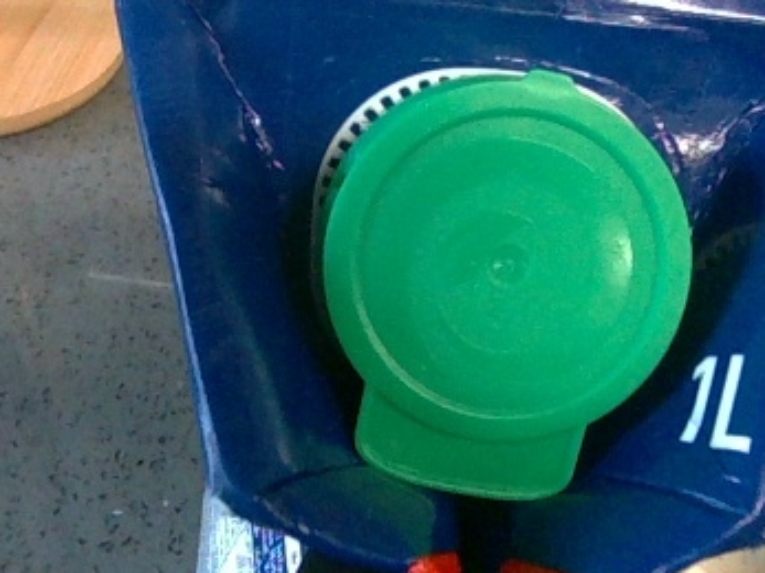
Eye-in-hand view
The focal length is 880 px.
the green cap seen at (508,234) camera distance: 0.069 metres.
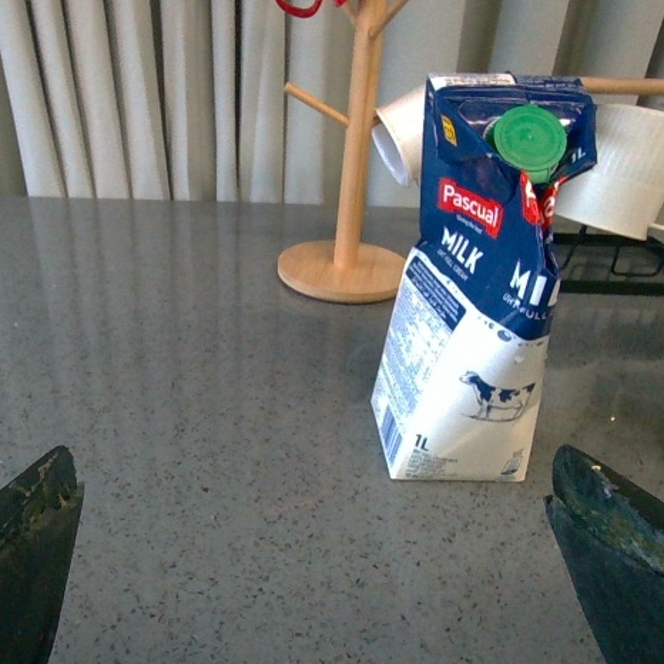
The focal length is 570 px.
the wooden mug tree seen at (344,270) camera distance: 0.525 metres.
